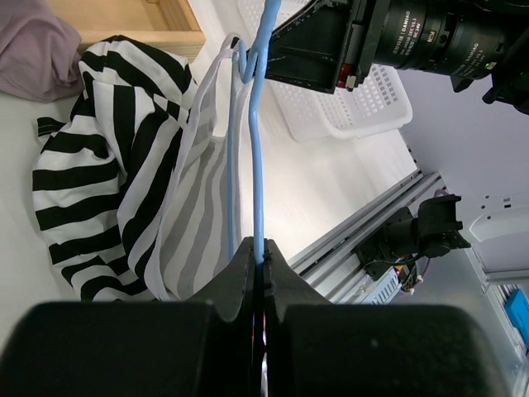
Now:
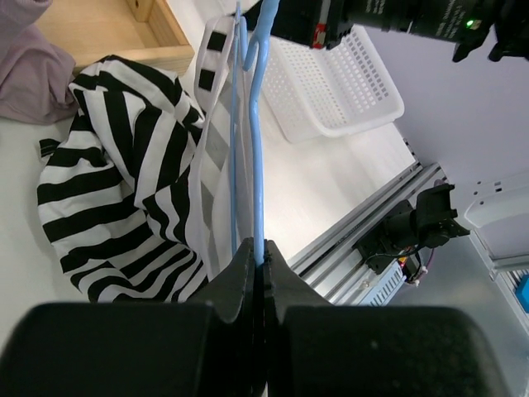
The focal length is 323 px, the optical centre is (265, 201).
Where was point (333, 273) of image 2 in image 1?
[331, 276]
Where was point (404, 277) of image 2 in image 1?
[400, 285]
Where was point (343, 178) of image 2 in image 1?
[346, 180]
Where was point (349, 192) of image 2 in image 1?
[351, 195]
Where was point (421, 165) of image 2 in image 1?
[422, 173]
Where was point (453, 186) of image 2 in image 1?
[459, 198]
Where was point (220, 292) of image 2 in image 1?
on the gripper
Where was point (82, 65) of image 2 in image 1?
[88, 42]
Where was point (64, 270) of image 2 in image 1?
[54, 261]
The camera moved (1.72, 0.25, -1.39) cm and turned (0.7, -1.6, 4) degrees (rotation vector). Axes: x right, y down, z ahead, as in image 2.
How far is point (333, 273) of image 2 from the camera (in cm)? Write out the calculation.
Same point in image 1: (331, 276)
Lens distortion: small
Without the rotation = (331, 276) rotated by (-0.7, 1.6, -4) degrees = (346, 276)
Disparity in x = 346 − 333 = 13 px
Pixels from centre = 346 − 265 = 81 px
Depth = (focal length × move right − pixels from centre × move ahead) / disparity = (323 × 1.72 − 81 × (-1.39)) / 13 = (555.56 − (-112.59)) / 13 = 668.15 / 13 = 51.4 cm
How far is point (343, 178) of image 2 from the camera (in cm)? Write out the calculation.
Same point in image 1: (346, 180)
Lens distortion: small
Without the rotation = (346, 180) rotated by (-0.7, 1.6, -4) degrees = (354, 178)
Disparity in x = 354 − 343 = 11 px
Pixels from centre = 354 − 265 = 89 px
Depth = (focal length × move right − pixels from centre × move ahead) / disparity = (323 × 1.72 − 89 × (-1.39)) / 11 = (555.56 − (-123.71)) / 11 = 679.27 / 11 = 61.8 cm
